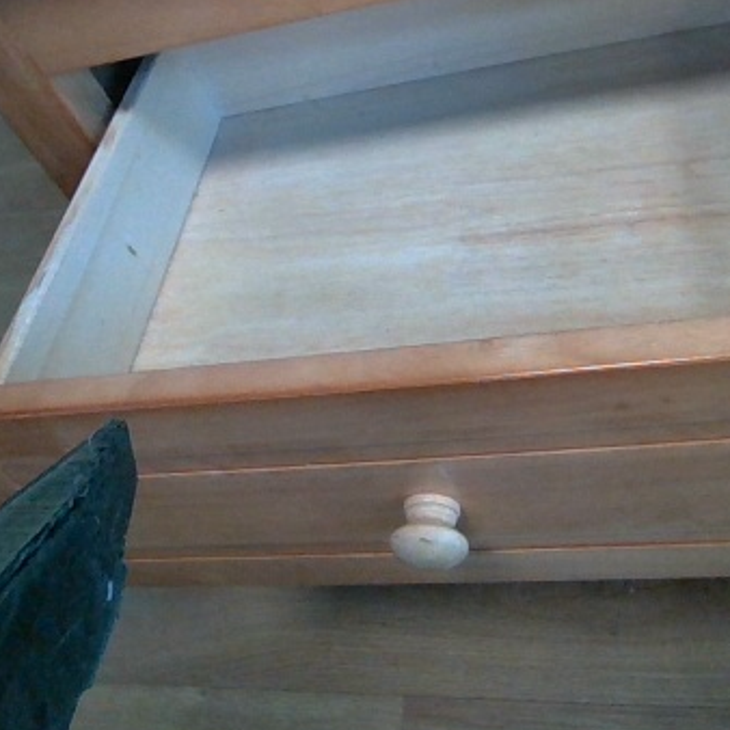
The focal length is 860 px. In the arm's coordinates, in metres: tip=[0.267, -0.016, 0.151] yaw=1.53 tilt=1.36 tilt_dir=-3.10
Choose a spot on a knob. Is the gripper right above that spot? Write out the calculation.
Knob: pixel (430, 534)
Going straight down, the gripper lands: below the image
Gap right in the image ~ -0.049 m
Gap up in the image ~ 0.077 m
Image right, in the arm's axes = (cos(yaw), sin(yaw)) = (cos(1.53), sin(1.53)) = (0.041, 0.999)
Image up, in the arm's axes = (-sin(yaw), cos(yaw)) = (-0.999, 0.041)
Move = gap right * image right + gap up * image up = -0.049 * (0.041, 0.999) + 0.077 * (-0.999, 0.041) = (-0.079, -0.046) m
Target = tip + move = (0.267, -0.016) + (-0.079, -0.046) = (0.188, -0.062) m
Length of the move = sqrt((-0.079)**2 + (-0.046)**2) = 0.091 m
Lined up (within 0.02 m)? 0.091 >= 0.02, so no
